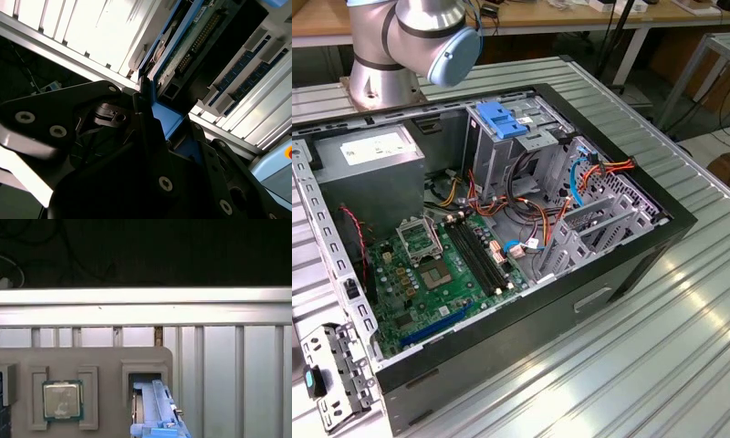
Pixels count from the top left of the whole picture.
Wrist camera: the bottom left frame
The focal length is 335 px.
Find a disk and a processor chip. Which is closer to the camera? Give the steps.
Disk: at (156, 414), depth ~ 17.5 cm
Processor chip: at (61, 400), depth ~ 30.6 cm
Comparison: 17.5 < 30.6
Closer to the camera: disk
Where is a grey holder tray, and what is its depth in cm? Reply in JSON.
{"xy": [63, 363], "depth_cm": 31.5}
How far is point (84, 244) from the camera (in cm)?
115.4
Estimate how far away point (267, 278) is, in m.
1.17
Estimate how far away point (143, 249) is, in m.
1.16
